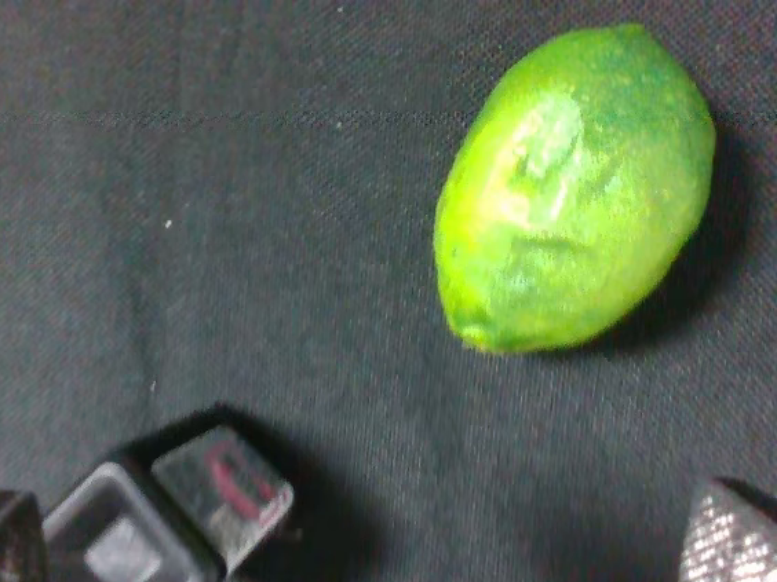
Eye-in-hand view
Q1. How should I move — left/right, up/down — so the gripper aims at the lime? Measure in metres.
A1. 0.051 to the right / 0.031 up

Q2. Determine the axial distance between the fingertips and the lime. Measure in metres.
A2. 0.089

